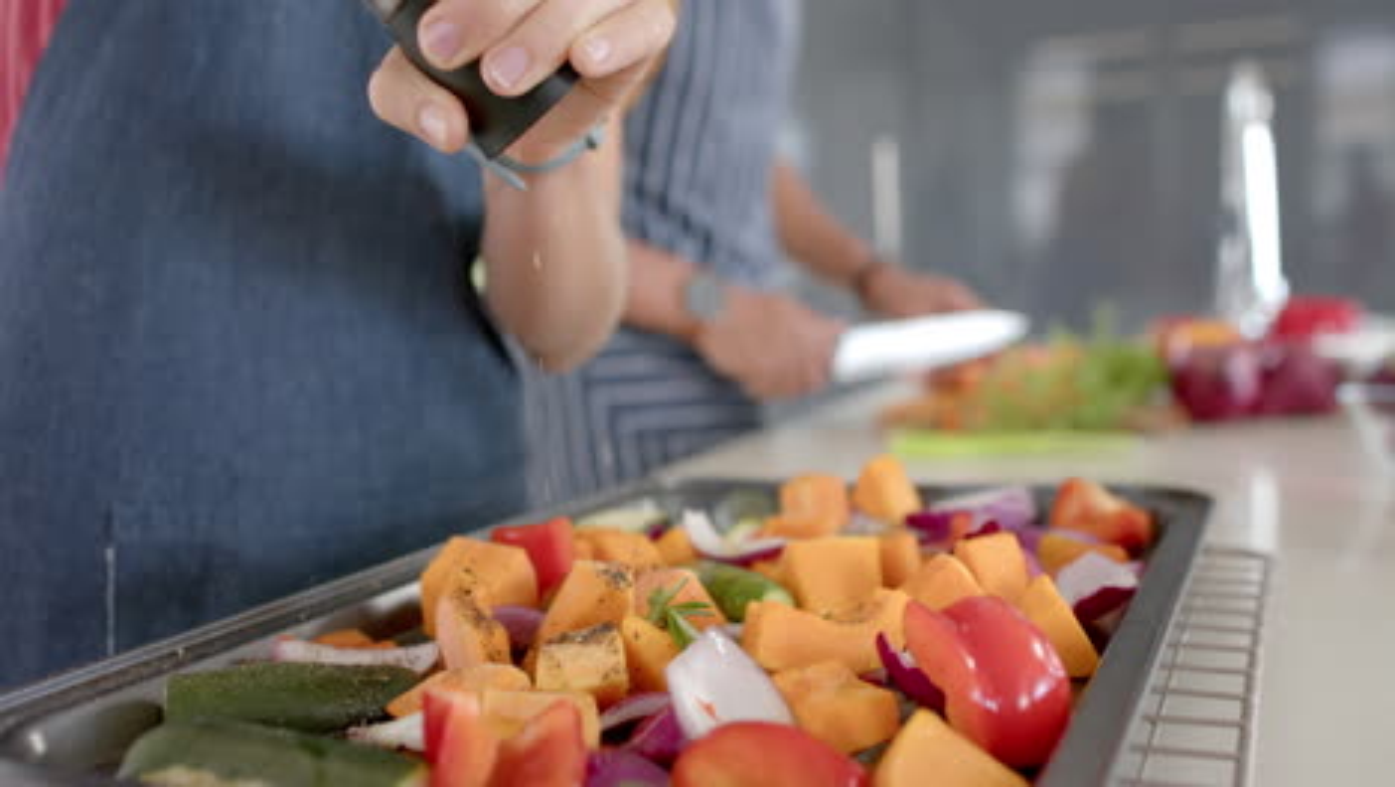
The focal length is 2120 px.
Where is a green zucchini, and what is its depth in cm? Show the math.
Pixel: (287, 696)
Edge pixels: (165, 696), (418, 681)
Apparent size = √((418 − 165)² + (696 − 681)²) = 253 px
Real size ≈ 7.4 cm
Depth = focal length × real size ÷ apparent size = 2120 × 7.4 ÷ 253 = 62.0 cm
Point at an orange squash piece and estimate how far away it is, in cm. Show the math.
Pixel: (824, 633)
Edge pixels: (743, 642), (901, 624)
Apparent size = √((901 − 743)² + (642 − 624)²) = 159 px
Real size ≈ 4.8 cm
Depth = focal length × real size ÷ apparent size = 2120 × 4.8 ÷ 159 = 64.0 cm
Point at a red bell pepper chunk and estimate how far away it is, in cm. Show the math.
Pixel: (994, 678)
Edge pixels: (919, 603), (1053, 746)
Apparent size = √((1053 − 919)² + (746 − 603)²) = 196 px
Real size ≈ 5.4 cm
Depth = focal length × real size ÷ apparent size = 2120 × 5.4 ÷ 196 = 58.4 cm
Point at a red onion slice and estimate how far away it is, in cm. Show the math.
Pixel: (359, 654)
Edge pixels: (272, 651), (439, 657)
Apparent size = √((439 − 272)² + (657 − 651)²) = 167 px
Real size ≈ 5.2 cm
Depth = focal length × real size ÷ apparent size = 2120 × 5.2 ÷ 167 = 66.0 cm
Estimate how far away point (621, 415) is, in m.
1.335
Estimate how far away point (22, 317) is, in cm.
83.8
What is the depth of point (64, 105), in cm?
85.4
